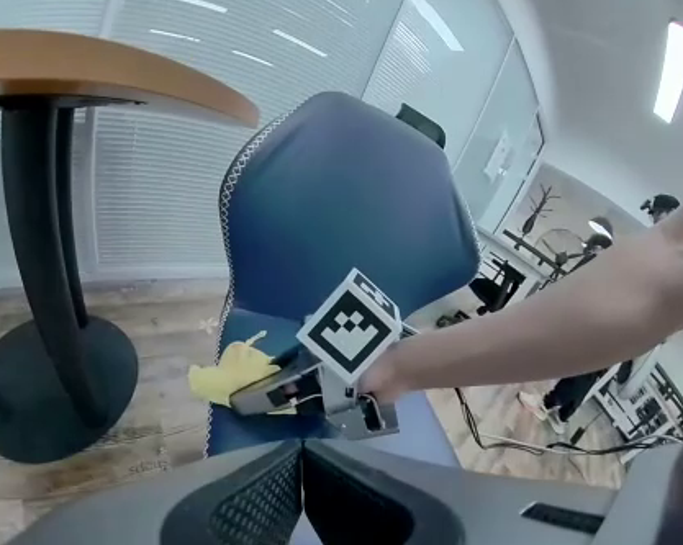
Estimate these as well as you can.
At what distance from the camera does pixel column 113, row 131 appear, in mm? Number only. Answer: 608
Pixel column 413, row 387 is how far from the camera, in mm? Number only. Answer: 242
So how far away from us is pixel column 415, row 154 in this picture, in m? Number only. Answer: 0.423
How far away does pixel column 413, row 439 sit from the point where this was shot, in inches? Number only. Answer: 12.6
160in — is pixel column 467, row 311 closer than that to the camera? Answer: Yes
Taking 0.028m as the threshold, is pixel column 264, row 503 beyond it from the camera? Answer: Yes
